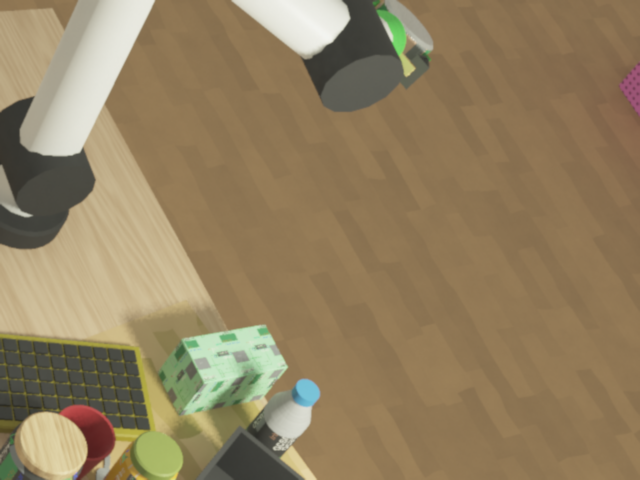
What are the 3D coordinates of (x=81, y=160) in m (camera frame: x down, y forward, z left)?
(-0.094, 2.343, 0.281)

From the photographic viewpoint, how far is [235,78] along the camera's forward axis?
13.557ft

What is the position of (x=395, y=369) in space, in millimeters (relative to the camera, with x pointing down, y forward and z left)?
(249, 3834, -145)

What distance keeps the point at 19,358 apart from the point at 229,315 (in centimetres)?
142.7

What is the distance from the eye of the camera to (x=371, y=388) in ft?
12.376

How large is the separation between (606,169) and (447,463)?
3.533 ft

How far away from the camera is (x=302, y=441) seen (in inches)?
142.05

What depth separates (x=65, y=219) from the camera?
2.438 metres

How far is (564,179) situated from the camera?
14.615ft

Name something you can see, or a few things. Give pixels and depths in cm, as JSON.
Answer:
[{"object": "bottle", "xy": [285, 417], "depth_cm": 229.6}]

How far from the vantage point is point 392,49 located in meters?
2.169

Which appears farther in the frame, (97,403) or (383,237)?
(383,237)

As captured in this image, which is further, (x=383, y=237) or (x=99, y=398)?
(x=383, y=237)

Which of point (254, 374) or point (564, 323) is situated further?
point (564, 323)

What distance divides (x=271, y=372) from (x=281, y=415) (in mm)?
109

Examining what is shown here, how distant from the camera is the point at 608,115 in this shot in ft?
15.376

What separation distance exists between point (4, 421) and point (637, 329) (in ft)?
7.448

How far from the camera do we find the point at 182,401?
7.763ft
